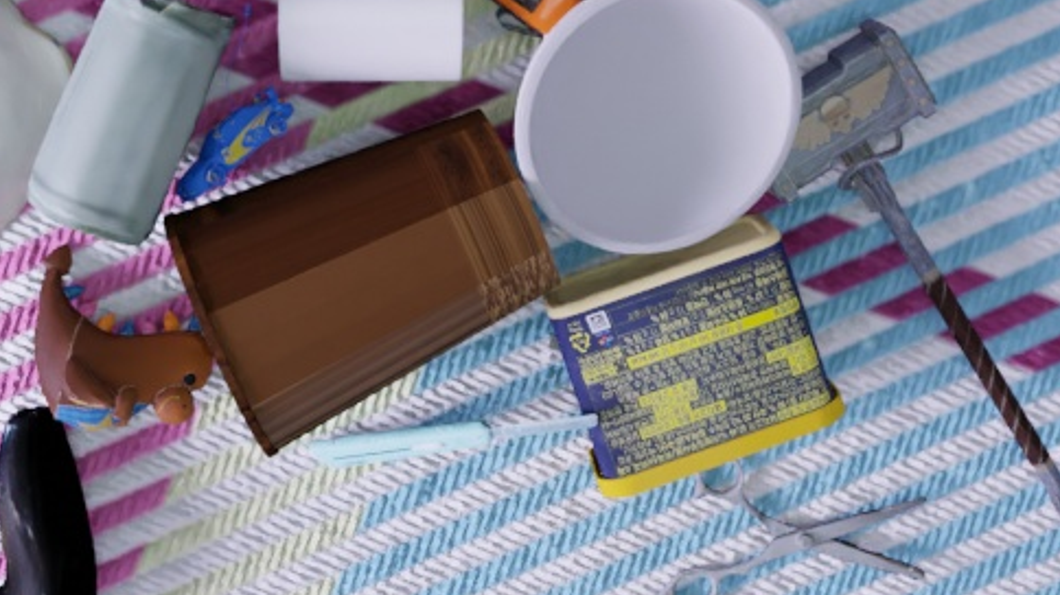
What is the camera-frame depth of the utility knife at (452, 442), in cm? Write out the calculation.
Opposite edges: (310, 455), (598, 421)
Real size parallel to the image plane ≈ 15.2 cm
Size in pixels = √((598 - 310)² + (455 - 421)²) = 290 px
Focal length ≈ 2010 px
Distance = focal length × real size / size in pixels = 2010 × 15.2 / 290 = 105.4 cm
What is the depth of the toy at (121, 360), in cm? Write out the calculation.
Opposite edges: (33, 356), (212, 356)
Real size parallel to the image plane ≈ 9.4 cm
Size in pixels = 212 - 33 = 179 px
Distance = focal length × real size / size in pixels = 2010 × 9.4 / 179 = 105.6 cm
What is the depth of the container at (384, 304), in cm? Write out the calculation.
Opposite edges: (204, 337), (525, 184)
Real size parallel to the image plane ≈ 18.0 cm
Size in pixels = √((525 - 204)² + (337 - 184)²) = 356 px
Distance = focal length × real size / size in pixels = 2010 × 18.0 / 356 = 101.6 cm
